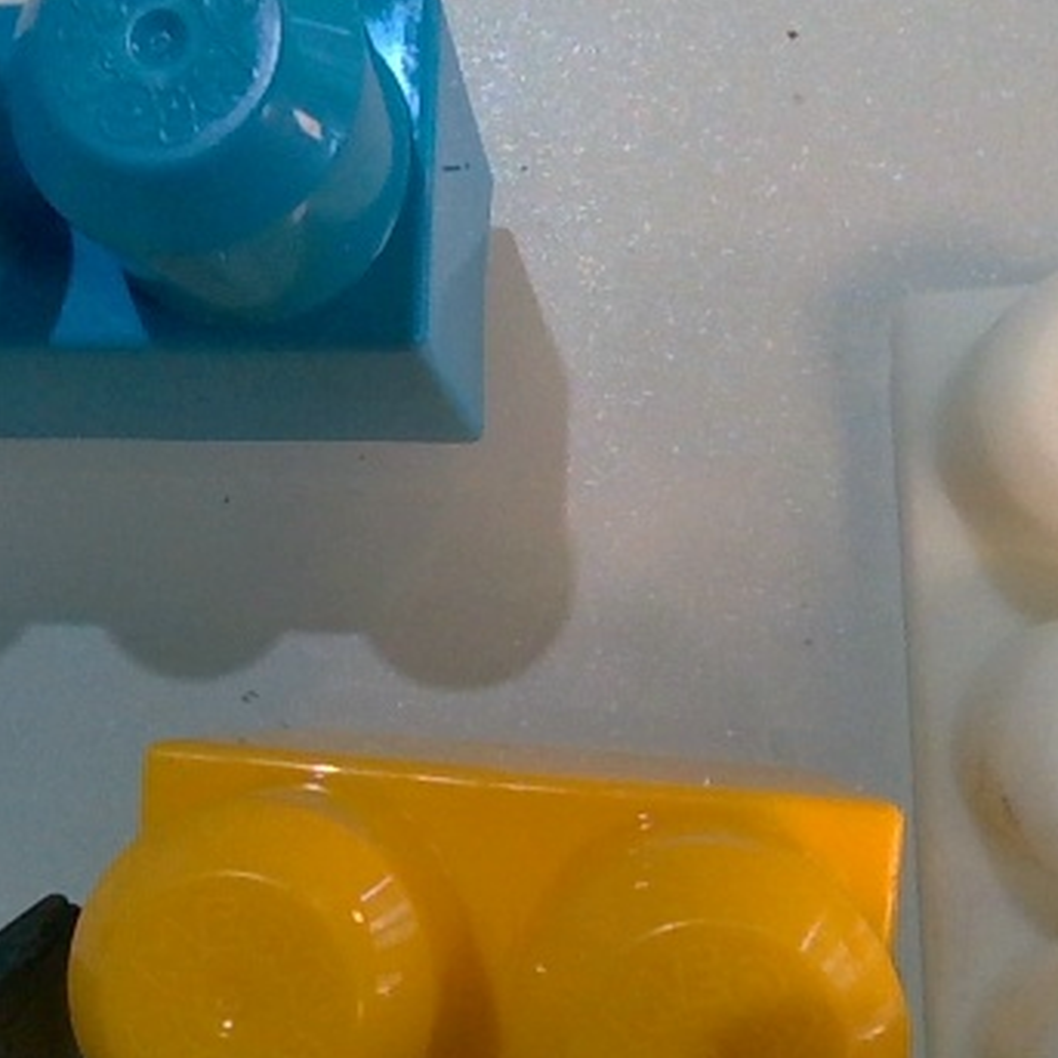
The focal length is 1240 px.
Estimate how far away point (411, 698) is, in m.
0.146
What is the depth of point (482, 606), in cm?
14.5
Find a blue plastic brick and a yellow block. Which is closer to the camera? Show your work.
Blue plastic brick: pixel (66, 353), depth ~ 10.7 cm
Yellow block: pixel (615, 970), depth ~ 8.0 cm
Compare the depths: 8.0 < 10.7
Answer: yellow block
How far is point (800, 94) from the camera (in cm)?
14.2
